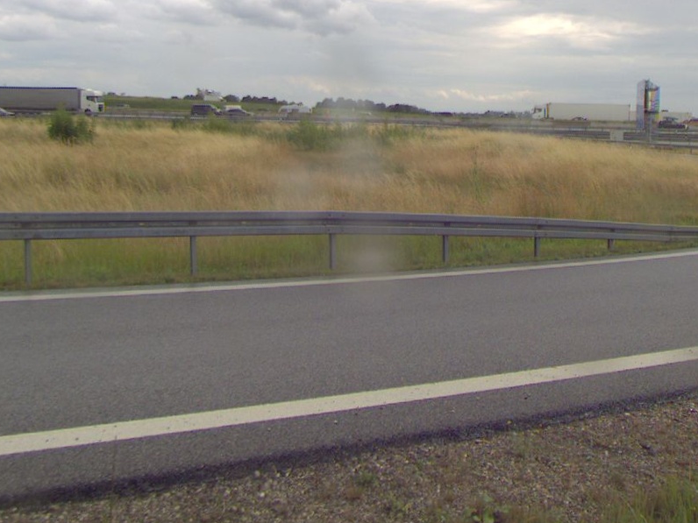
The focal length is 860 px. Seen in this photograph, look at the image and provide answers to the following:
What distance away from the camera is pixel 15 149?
81.6ft

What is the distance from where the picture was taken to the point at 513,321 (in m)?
7.53

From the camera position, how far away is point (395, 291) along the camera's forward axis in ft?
30.6

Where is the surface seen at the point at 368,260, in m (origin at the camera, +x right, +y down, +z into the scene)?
(0.29, -0.02, 12.37)

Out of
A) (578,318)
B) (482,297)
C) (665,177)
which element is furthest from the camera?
(665,177)

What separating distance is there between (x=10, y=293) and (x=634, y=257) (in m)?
8.60

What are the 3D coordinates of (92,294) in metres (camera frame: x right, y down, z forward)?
(-2.58, 0.31, 8.97)

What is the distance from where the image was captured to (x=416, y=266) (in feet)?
38.2

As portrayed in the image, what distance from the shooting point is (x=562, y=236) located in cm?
1729

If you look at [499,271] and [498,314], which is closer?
[498,314]

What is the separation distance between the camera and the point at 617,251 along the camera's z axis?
13786 millimetres

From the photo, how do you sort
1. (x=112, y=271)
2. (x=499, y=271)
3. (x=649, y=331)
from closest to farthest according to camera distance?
(x=649, y=331)
(x=112, y=271)
(x=499, y=271)

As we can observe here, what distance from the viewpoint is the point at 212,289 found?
930 cm

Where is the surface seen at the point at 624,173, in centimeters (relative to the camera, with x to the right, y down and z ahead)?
(980, -301, 3002)

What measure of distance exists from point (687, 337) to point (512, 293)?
2.58 meters

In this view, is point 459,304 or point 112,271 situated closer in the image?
point 459,304

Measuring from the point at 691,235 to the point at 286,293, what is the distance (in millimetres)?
10627

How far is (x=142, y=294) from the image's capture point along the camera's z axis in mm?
9295

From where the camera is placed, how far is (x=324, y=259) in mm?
12535

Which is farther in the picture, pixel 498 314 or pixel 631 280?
pixel 631 280

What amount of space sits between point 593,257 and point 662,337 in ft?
20.5

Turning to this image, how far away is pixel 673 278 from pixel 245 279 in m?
5.24

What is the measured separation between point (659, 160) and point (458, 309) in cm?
2930
